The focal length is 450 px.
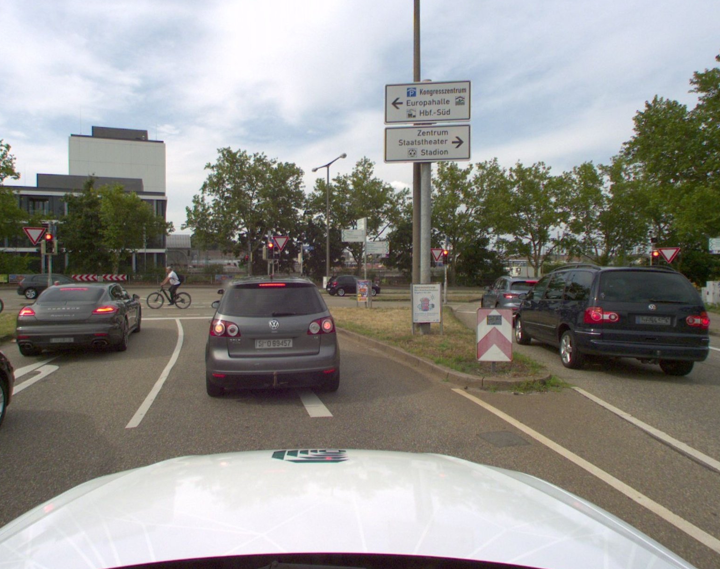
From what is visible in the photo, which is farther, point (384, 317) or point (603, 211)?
point (603, 211)

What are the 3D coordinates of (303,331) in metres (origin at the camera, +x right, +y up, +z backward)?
(-0.71, -0.56, -5.46)

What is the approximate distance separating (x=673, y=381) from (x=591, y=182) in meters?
60.7

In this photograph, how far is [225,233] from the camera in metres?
41.3

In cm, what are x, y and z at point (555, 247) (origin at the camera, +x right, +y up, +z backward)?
(2379, 457, -5997)

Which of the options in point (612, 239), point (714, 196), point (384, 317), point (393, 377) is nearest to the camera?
point (393, 377)

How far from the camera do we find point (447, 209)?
5096 cm

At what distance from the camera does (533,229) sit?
5647 centimetres

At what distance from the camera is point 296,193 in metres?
41.7

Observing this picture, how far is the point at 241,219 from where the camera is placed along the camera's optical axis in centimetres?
4361

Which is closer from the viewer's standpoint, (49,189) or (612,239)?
(49,189)

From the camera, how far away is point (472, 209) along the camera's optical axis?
173 ft

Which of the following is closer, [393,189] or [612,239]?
[393,189]

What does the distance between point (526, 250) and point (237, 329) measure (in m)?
57.9

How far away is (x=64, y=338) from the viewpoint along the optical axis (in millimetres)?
7654

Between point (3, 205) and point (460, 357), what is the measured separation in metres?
39.7

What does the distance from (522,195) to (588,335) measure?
54169 millimetres

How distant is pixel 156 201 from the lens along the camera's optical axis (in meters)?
57.5

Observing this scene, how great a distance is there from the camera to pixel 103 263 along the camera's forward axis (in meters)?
38.7

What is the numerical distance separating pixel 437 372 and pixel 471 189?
155 ft

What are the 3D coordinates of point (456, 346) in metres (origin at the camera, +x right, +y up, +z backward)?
(1.69, -1.12, -8.61)

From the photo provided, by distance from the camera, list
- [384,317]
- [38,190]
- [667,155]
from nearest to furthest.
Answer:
1. [384,317]
2. [667,155]
3. [38,190]

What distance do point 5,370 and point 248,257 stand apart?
38.5 m
